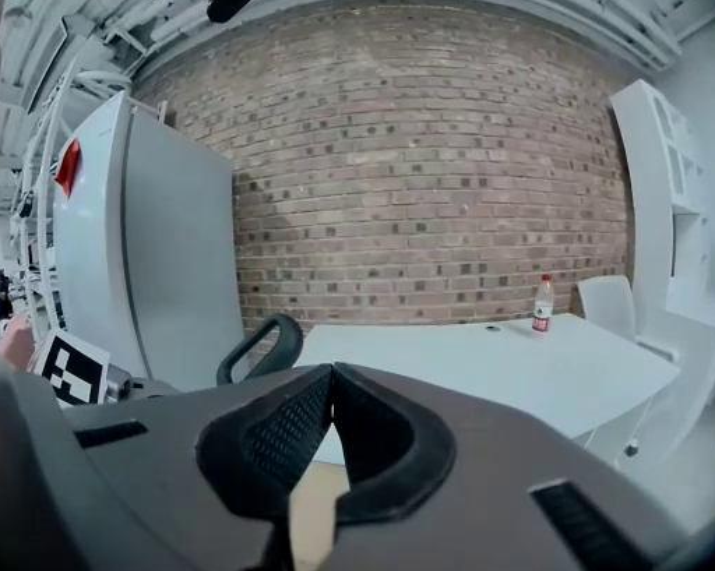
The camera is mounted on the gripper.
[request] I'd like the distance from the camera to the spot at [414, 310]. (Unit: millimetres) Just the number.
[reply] 888
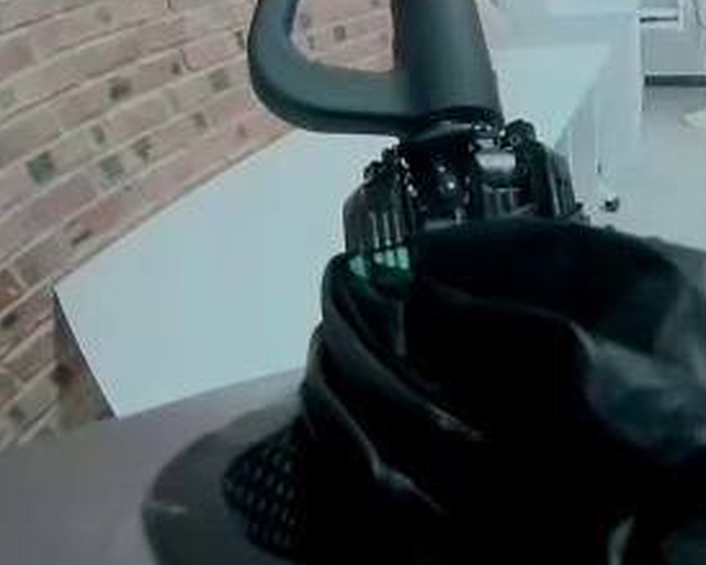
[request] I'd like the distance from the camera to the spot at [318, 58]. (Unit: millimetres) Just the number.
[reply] 883
